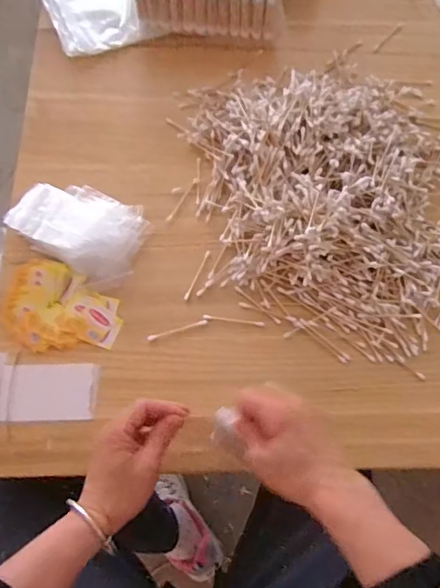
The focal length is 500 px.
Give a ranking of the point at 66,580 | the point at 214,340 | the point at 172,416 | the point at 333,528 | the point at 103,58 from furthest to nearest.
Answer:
the point at 103,58 → the point at 214,340 → the point at 172,416 → the point at 66,580 → the point at 333,528

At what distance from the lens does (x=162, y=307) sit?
0.591 metres

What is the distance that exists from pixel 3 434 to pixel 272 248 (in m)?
0.351

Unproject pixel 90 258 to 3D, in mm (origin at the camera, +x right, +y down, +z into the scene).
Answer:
(-147, -37, 605)

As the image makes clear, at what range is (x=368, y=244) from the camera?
55.6 cm

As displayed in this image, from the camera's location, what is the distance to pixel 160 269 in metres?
0.606

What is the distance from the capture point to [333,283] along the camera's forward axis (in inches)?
22.02

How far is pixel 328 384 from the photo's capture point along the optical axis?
0.539m

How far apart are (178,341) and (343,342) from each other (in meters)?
0.187

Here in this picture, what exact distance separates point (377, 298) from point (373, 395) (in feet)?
0.354

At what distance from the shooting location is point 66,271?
0.605 metres

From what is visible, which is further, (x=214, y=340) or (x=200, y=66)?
(x=200, y=66)

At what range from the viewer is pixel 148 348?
575mm

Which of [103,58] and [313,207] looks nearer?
[313,207]

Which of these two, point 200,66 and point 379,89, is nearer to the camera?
point 379,89

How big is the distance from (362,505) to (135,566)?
0.313 m

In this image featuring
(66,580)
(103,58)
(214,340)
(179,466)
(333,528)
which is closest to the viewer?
(333,528)

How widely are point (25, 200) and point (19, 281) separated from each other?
105 mm

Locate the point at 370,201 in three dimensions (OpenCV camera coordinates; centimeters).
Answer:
(17.5, -10.4, 57.4)

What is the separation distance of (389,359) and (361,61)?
424 mm

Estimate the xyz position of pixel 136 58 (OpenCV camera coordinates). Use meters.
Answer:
(-0.114, -0.330, 0.765)

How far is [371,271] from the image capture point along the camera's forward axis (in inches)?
21.82

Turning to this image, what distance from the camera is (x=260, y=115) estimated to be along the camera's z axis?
616 millimetres
